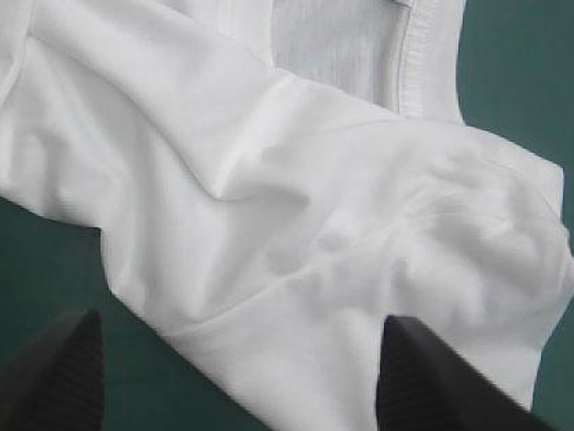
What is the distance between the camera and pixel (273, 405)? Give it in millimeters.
288 millimeters

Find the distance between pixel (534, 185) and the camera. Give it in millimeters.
302 millimeters

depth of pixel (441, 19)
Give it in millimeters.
306 millimeters

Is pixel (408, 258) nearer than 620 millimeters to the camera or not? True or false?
true

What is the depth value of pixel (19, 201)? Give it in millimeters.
279 millimeters

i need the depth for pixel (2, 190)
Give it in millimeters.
278 millimeters

